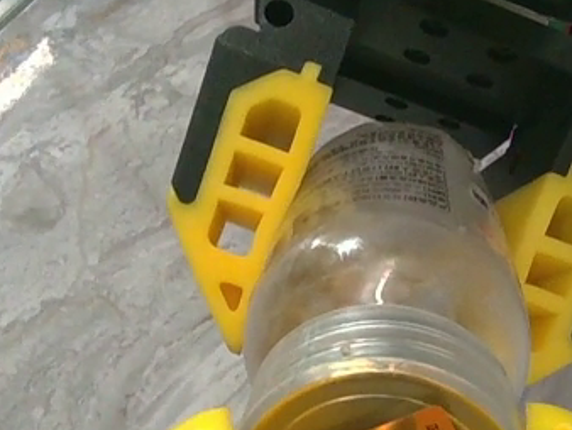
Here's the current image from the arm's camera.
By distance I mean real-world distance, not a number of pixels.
### how far between pixel 425,97 and pixel 165,85
24.4 centimetres

### Between pixel 427,349 and pixel 165,85, which is nearer the lens?
pixel 427,349

### Calculate the distance from pixel 339,398 to pixel 134,68.
33.7 centimetres

### How far away does pixel 293,226 sit from the point where this was shot?
12.5 centimetres

